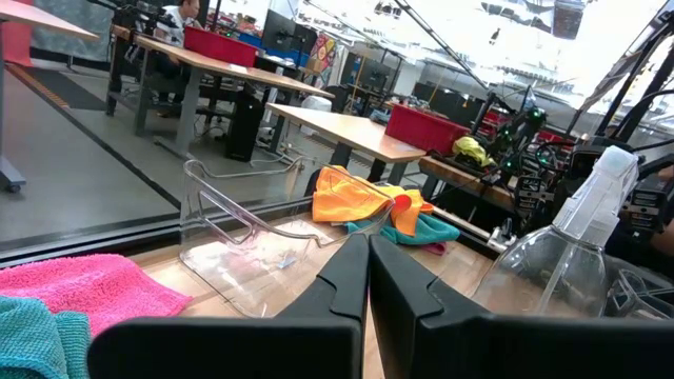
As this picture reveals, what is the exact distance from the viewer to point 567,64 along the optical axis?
4.081m

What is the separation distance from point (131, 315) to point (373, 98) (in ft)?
15.319

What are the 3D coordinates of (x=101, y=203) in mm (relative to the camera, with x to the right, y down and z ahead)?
(-1388, 65, 1974)

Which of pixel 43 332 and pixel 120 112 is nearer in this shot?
pixel 43 332

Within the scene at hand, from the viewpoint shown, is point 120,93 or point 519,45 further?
point 519,45

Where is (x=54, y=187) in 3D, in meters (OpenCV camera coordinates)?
(-1.658, -0.028, 1.962)

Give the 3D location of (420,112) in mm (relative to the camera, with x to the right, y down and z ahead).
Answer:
(510, -505, 2139)

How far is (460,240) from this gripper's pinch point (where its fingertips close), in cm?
69.9

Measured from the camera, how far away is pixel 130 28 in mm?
2971

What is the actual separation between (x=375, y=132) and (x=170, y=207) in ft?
4.621

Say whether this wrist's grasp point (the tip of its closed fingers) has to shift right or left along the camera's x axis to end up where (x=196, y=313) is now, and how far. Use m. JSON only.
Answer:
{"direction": "left", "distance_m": 0.146}

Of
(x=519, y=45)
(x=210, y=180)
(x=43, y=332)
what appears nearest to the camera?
(x=43, y=332)

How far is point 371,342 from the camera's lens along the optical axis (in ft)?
1.200

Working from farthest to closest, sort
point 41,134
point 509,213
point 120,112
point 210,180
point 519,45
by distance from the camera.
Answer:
point 519,45 → point 120,112 → point 41,134 → point 509,213 → point 210,180

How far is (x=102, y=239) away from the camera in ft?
1.131

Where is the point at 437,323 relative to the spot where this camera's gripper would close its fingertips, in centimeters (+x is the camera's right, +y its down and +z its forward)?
(0.6, 0.3, -5.3)

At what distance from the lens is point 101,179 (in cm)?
222.2

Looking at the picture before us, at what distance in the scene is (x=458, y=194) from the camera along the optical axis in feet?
6.318

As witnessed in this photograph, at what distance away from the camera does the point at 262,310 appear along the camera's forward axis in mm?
352

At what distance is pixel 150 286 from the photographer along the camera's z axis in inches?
12.75

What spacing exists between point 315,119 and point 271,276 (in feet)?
4.981

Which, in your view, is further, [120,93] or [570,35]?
[570,35]

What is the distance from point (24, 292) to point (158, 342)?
1.071 feet

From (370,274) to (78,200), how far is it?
7.794 feet

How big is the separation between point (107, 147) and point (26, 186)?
86.2cm

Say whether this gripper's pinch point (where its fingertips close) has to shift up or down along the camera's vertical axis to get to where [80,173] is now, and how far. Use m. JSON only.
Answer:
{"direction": "up", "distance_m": 0.147}

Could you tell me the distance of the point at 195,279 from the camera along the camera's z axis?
1.185 feet
